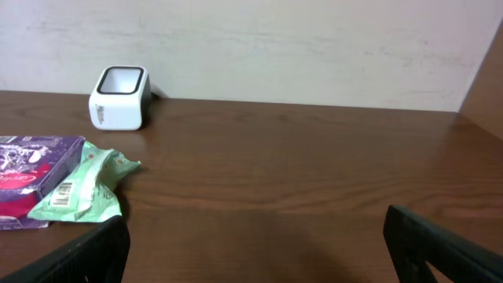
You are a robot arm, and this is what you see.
Question: If this photo were printed on thin paper and viewed from the back against a light, which side would the packet @ column 81, row 201 be on, left or right?
Answer: right

Question: Suppose the image is cut in two down the middle and only the right piece is saved. Is the packet @ column 81, row 201 in the saved piece?
Answer: no

